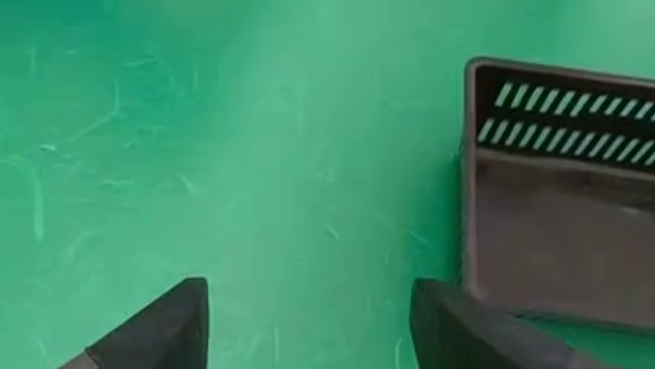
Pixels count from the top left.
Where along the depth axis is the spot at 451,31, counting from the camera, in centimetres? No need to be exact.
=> approx. 35 cm
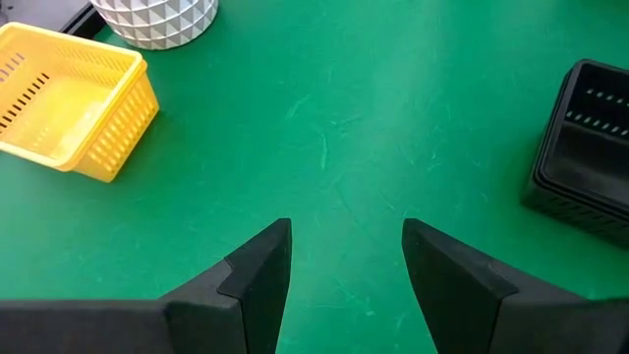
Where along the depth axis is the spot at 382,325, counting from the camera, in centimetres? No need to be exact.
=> approx. 23 cm
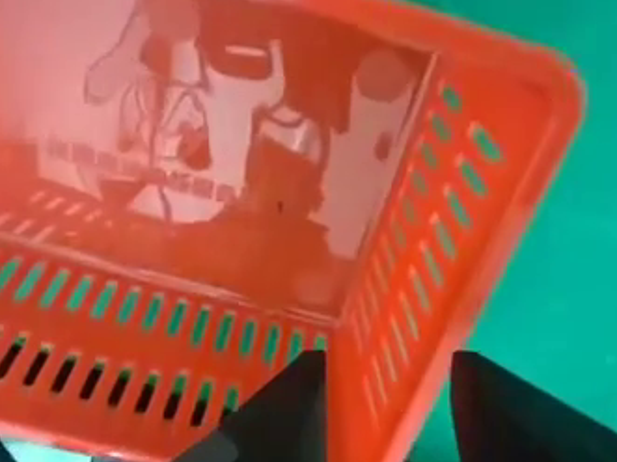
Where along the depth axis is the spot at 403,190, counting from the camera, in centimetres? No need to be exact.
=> approx. 15 cm
